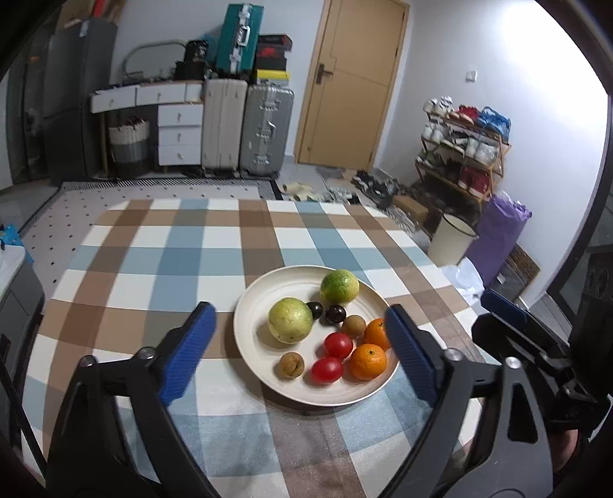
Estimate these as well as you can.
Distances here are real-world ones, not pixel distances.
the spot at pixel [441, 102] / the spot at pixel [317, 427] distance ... 1.948 metres
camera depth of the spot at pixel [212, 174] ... 1.733 metres
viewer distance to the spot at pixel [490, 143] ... 1.043 metres
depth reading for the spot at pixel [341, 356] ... 0.226 metres
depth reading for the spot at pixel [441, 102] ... 1.295 metres
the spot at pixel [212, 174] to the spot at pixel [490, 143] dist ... 2.030 metres
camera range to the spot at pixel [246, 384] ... 0.201 metres
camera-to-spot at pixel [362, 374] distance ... 0.208 metres
